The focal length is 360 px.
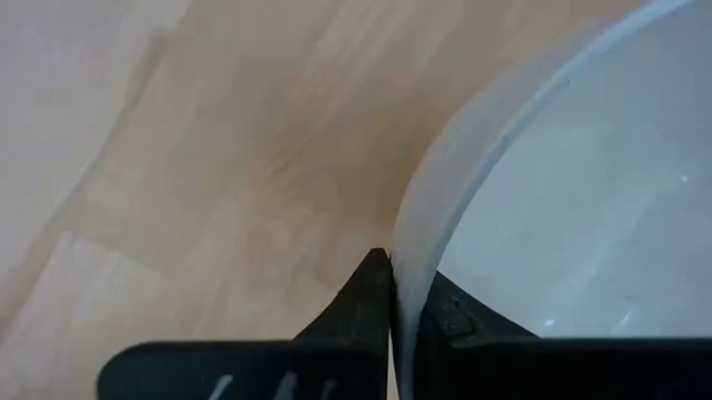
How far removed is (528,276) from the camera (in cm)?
13.5

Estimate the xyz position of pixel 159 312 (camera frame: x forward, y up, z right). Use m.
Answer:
(0.168, -0.052, -0.094)

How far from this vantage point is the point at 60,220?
147 millimetres

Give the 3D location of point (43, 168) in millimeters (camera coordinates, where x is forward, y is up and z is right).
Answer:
(141, 14, -125)

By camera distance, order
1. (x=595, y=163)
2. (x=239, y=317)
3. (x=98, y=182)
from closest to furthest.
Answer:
(x=595, y=163)
(x=98, y=182)
(x=239, y=317)

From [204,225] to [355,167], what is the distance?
2.96 inches

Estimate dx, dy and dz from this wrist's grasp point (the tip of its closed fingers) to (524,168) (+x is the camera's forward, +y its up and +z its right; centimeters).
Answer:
(1.0, 3.1, 4.5)

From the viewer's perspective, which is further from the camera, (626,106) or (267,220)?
(267,220)

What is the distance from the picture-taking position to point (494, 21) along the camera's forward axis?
0.176 meters

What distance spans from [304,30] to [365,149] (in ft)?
0.193

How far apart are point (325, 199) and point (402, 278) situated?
0.097 metres

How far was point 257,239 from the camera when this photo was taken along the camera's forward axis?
0.564 feet

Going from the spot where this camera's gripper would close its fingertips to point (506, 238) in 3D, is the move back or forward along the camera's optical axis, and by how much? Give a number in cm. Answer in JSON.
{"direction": "forward", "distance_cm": 1.9}

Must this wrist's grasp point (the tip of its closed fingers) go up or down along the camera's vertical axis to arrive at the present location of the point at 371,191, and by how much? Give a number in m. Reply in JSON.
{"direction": "up", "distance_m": 0.025}

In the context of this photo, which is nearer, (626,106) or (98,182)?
(626,106)

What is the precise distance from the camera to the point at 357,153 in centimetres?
17.4

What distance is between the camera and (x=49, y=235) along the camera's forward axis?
0.147 metres

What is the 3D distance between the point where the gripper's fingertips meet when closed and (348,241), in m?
0.077

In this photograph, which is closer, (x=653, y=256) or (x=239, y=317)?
(x=653, y=256)

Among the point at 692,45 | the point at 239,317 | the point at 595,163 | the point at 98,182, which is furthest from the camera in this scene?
the point at 239,317

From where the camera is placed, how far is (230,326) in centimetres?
18.0

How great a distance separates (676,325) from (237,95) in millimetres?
202

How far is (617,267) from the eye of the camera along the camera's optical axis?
139 millimetres

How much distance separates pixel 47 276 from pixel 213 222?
0.231 feet

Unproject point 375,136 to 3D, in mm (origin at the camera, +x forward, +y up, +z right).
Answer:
(174, 33, 8)

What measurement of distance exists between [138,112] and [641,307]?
216 millimetres

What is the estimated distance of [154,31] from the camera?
0.139 meters
